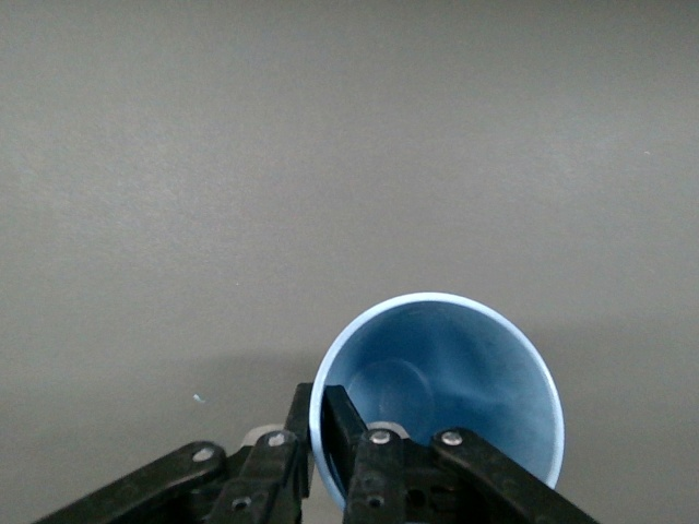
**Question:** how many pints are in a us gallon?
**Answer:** there are 8 pints in a us gallon.

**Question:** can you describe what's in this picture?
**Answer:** a black robot gripper is holding a blue cup by its rim over a plain grey surface.

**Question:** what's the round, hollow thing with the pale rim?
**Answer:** a plastic cup

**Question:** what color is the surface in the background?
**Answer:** it's a plain grey.

**Question:** How much distance separates the camera from the cup at [458, 382]?
**Answer:** Roughly 19.9 cm from the viewpoint.

